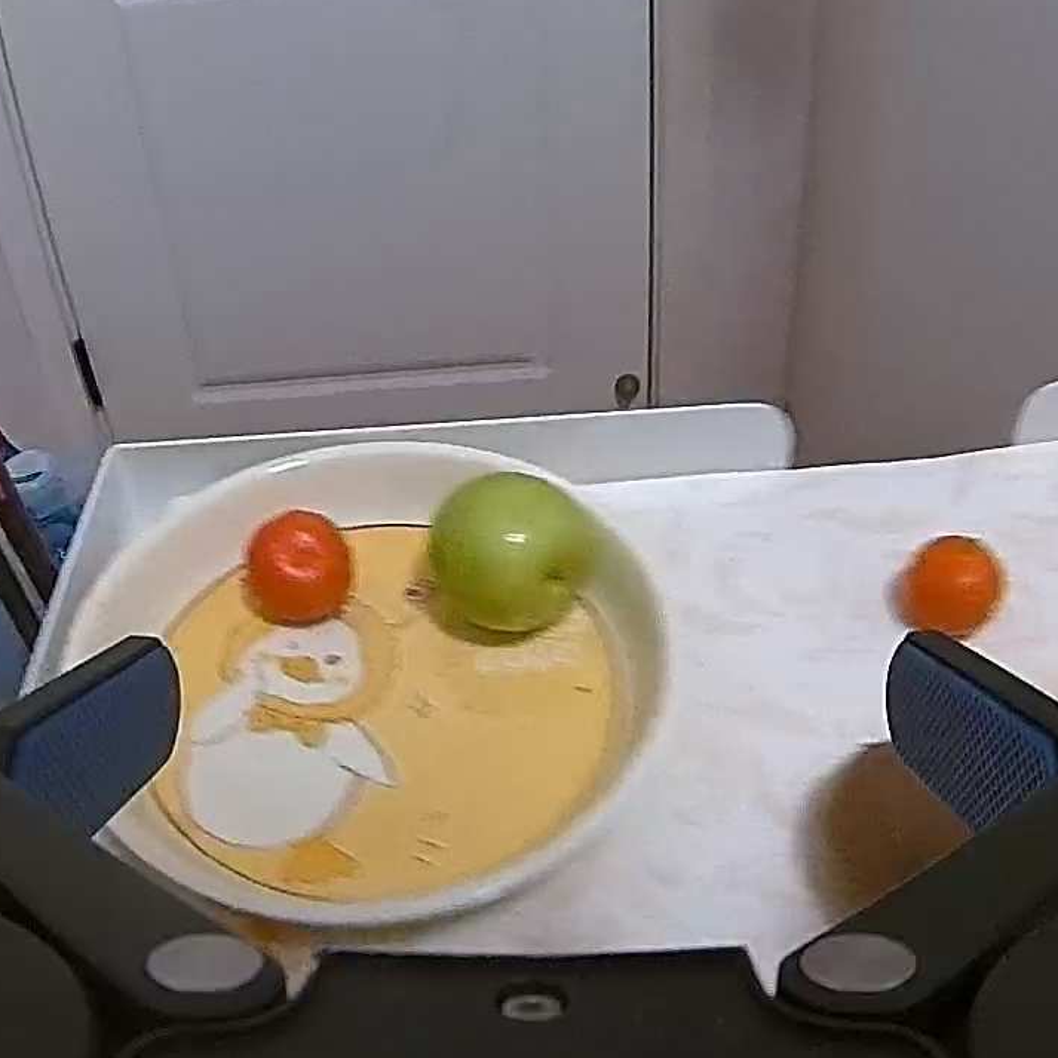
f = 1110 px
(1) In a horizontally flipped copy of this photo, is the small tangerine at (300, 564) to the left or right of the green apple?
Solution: right
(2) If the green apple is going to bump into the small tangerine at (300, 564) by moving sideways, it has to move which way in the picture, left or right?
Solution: left
